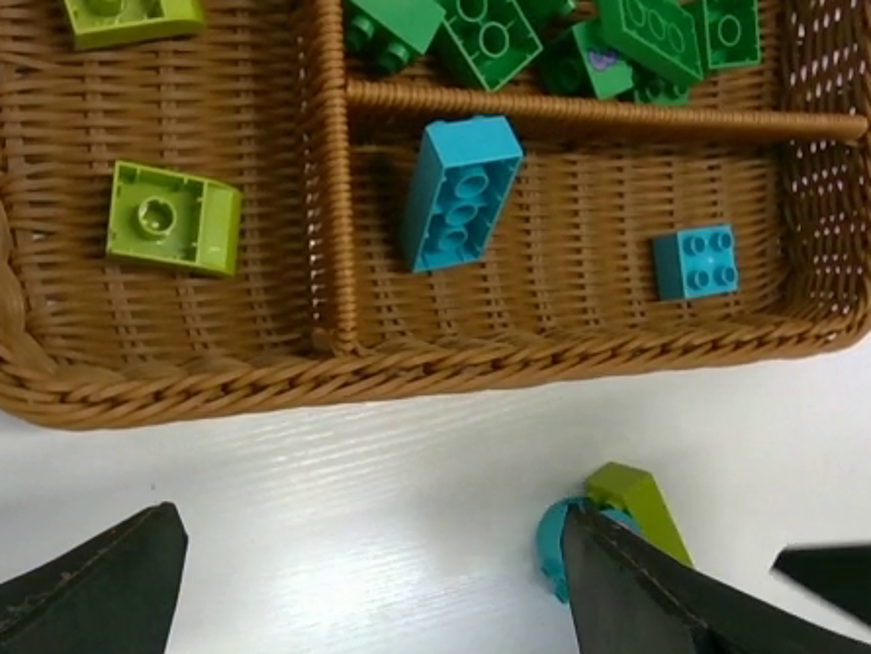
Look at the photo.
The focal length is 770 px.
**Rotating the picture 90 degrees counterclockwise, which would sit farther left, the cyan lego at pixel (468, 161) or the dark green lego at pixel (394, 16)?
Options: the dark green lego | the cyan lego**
the dark green lego

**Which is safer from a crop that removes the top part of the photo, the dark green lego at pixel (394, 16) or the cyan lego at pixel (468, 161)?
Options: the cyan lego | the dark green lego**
the cyan lego

